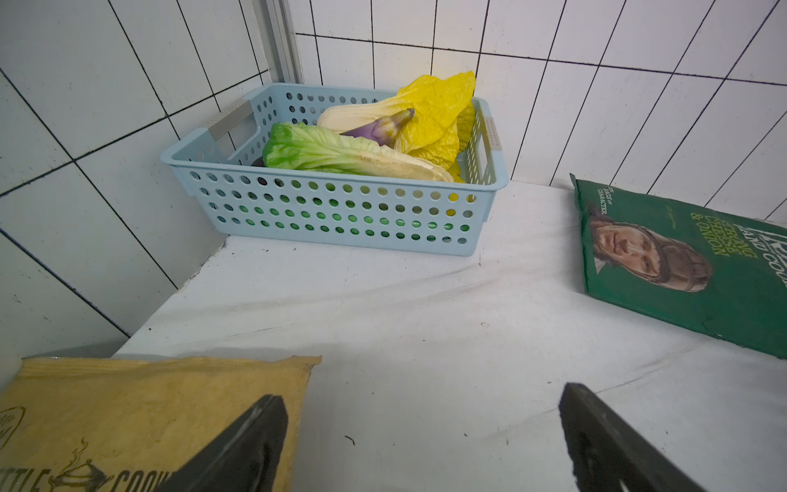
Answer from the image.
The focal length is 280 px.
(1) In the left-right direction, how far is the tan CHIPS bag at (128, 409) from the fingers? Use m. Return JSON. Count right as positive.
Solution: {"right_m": -0.167}
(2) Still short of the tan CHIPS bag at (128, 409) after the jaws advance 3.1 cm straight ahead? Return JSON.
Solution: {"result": true}
